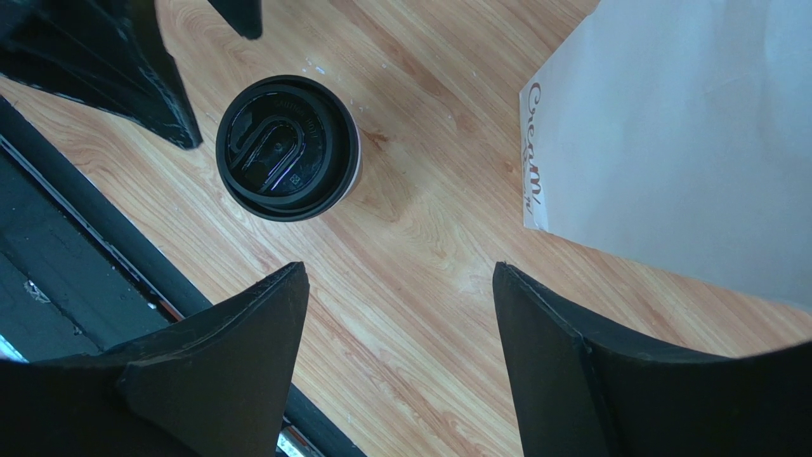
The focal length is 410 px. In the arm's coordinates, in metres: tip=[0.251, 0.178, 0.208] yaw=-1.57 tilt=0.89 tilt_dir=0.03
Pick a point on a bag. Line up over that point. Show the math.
Bag: at (667, 143)
Where the gripper would land: (410, 249)
Error right in the picture ≈ 0.090 m
Error up in the picture ≈ 0.044 m
Picture right, in the arm's axes = (cos(yaw), sin(yaw)) = (cos(-1.57), sin(-1.57)) = (0.001, -1.000)
Picture up, in the arm's axes = (-sin(yaw), cos(yaw)) = (1.000, 0.001)
Move = error right × picture right + error up × picture up = 0.090 × (0.001, -1.000) + 0.044 × (1.000, 0.001) = (0.044, -0.090) m
Target = tip + move = (0.251, 0.178) + (0.044, -0.090) = (0.295, 0.088) m
Distance to move = √(0.044² + (-0.090)²) = 0.100 m
Lined up already (within 0.02 m)? 0.100 ≥ 0.02, so no
